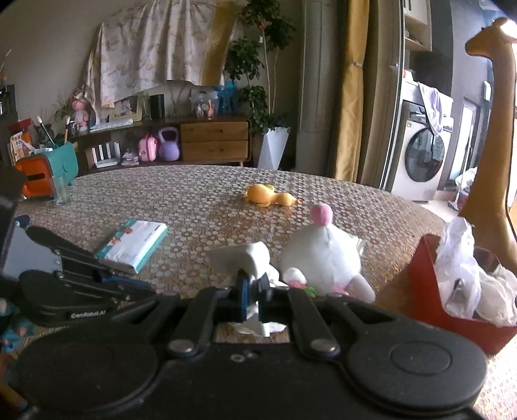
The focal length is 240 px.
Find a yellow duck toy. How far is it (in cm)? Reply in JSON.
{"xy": [261, 194], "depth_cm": 49.6}
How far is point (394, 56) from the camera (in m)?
1.069
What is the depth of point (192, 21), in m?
1.331
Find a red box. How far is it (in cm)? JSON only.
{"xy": [424, 308], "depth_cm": 23.1}
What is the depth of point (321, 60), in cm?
134.8
